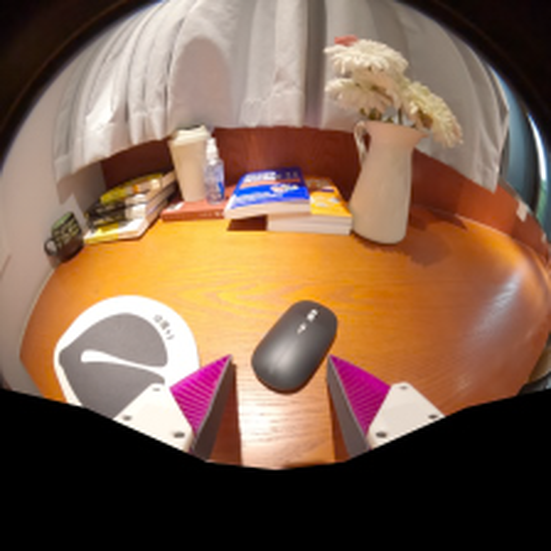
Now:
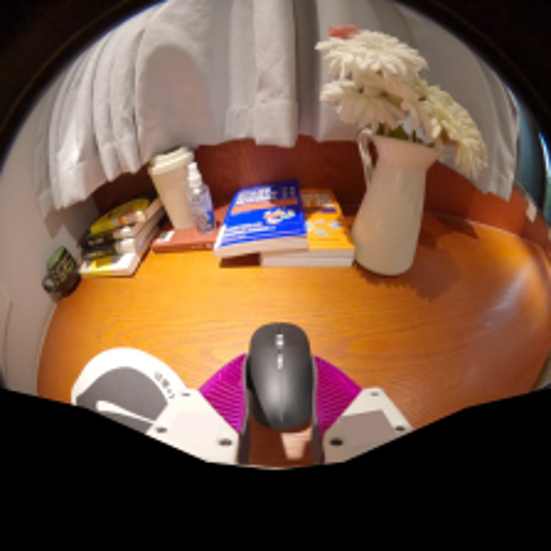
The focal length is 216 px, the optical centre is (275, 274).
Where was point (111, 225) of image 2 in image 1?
[124, 193]
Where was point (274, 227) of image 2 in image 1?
[281, 195]
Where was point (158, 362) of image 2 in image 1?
[160, 306]
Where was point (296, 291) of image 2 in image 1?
[299, 249]
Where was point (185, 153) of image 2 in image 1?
[205, 131]
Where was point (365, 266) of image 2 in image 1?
[362, 235]
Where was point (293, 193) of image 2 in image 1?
[296, 175]
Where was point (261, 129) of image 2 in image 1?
[275, 113]
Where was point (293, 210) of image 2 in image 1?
[297, 185]
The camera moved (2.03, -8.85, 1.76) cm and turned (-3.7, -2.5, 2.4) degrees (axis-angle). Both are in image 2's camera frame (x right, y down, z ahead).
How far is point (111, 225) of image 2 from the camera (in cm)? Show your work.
Match in image 1: (124, 193)
Lens distortion: too large to triangulate
Depth ≈ 36.0 cm
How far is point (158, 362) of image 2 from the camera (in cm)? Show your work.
Match in image 1: (160, 306)
Lens distortion: too large to triangulate
Depth ≈ 24.1 cm
